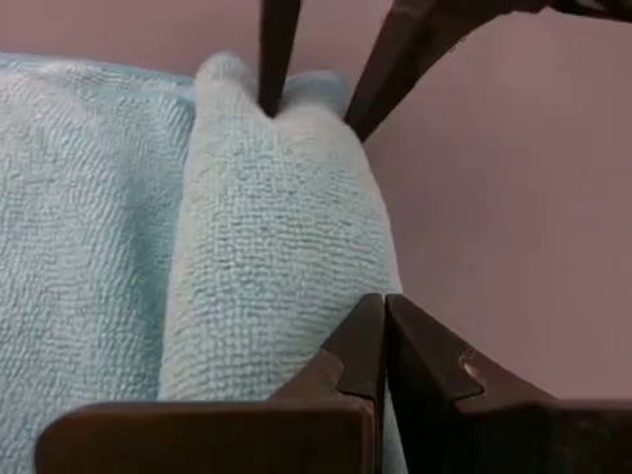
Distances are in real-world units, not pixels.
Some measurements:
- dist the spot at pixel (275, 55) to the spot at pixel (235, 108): 0.020 meters
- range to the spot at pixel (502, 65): 0.257 meters
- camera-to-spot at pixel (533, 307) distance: 0.173 meters
